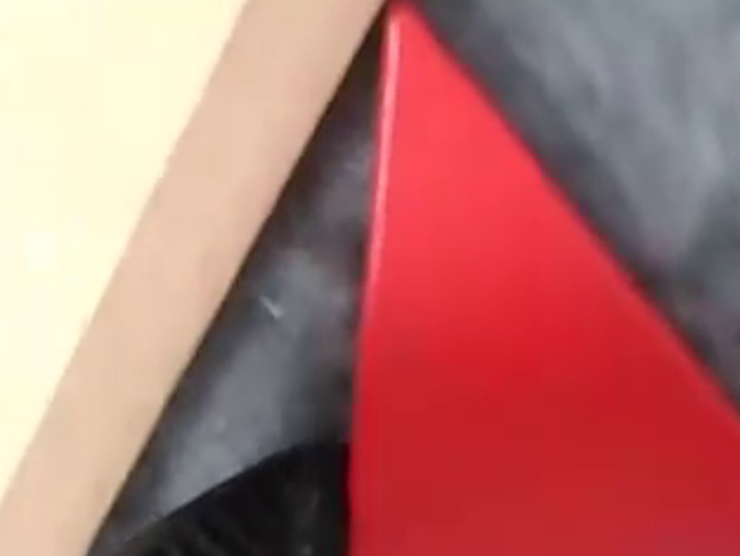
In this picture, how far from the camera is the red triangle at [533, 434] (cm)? About 10.7 cm.
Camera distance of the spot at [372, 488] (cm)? Somewhere near 11.0 cm.
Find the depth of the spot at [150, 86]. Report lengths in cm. About 10.2 cm.
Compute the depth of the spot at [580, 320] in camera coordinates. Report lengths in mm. 102 mm from the camera.
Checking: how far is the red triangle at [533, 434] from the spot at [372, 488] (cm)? I'd say 1.8 cm.
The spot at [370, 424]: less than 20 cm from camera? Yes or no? yes
